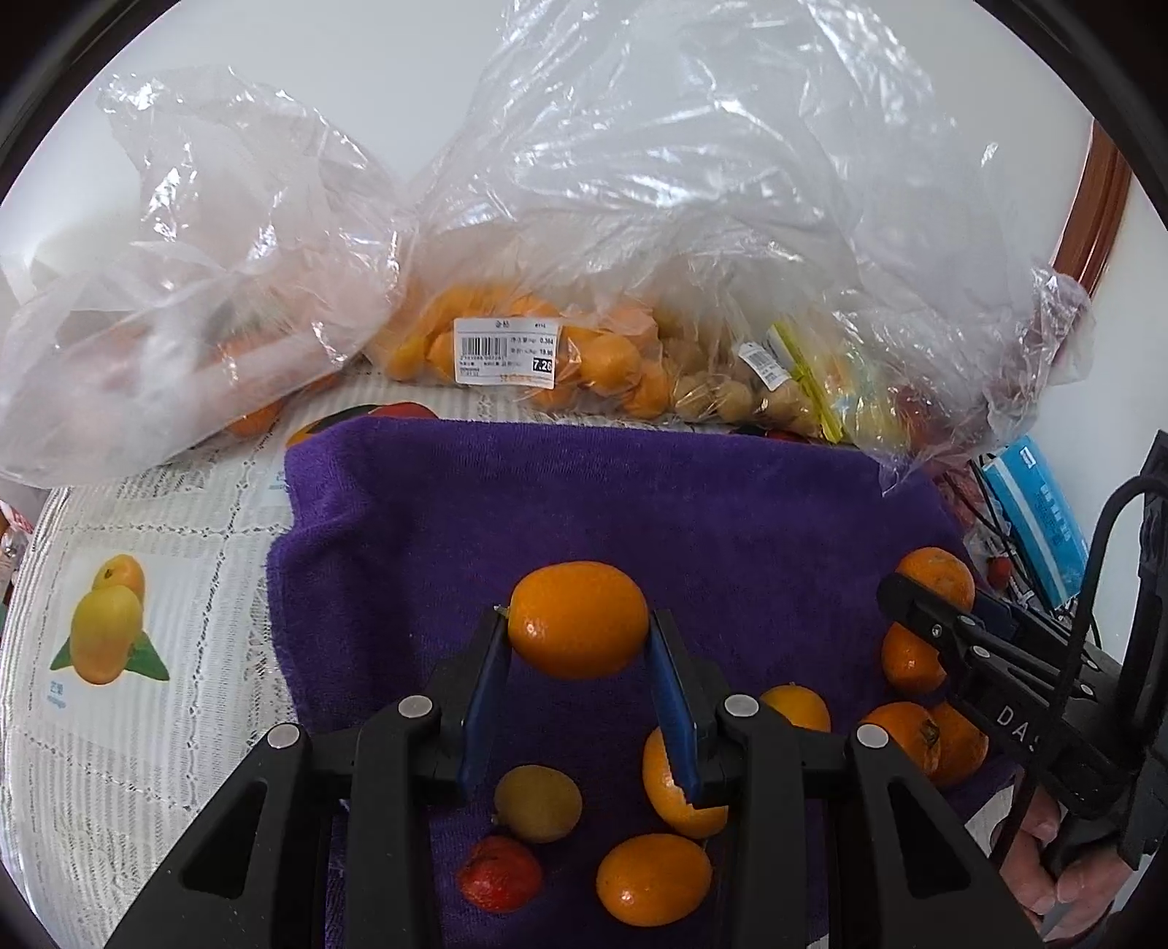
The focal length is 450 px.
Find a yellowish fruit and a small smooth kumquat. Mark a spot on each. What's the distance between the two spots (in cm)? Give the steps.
Yellowish fruit: pixel (539, 804), depth ≈ 10.6 cm
Small smooth kumquat: pixel (579, 619), depth ≈ 10.3 cm
Gap in the image plane ≈ 5.8 cm
Depth gap = 10.6 − 10.3 = 0.3 cm
Total distance = √(gap in the image plane² + depth gap²) = √(5.8² + 0.3²) = 5.8 cm
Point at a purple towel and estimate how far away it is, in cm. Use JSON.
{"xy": [585, 504], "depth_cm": 19.5}
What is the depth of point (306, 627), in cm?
10.7
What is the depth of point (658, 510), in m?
0.20
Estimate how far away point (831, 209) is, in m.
0.14
